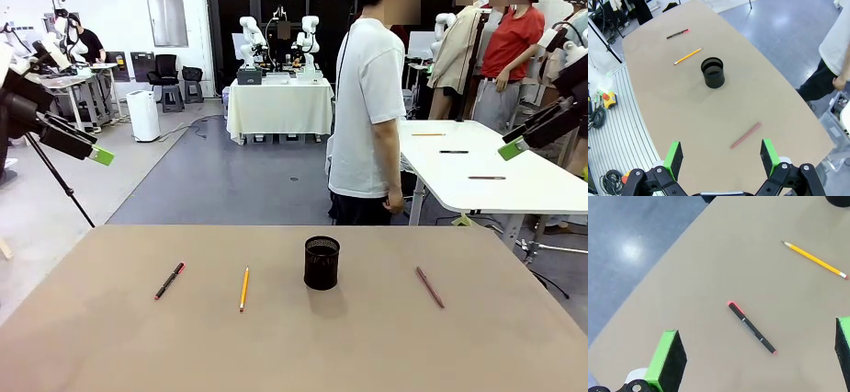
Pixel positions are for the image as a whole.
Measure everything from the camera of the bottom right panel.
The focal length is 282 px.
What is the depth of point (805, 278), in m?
0.554
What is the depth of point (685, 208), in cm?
189.9
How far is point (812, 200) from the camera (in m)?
0.638
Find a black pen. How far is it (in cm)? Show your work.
Position in the image: (752, 327)
Endpoints: (729, 301), (775, 352)
Apparent size = sqrt((775 - 729)**2 + (352 - 301)**2) = 69 px
Physical size ~ 13.2 cm
Distance from the camera = focal length * physical size / apparent size = 282 * 13.2 / 69 = 53.9 cm
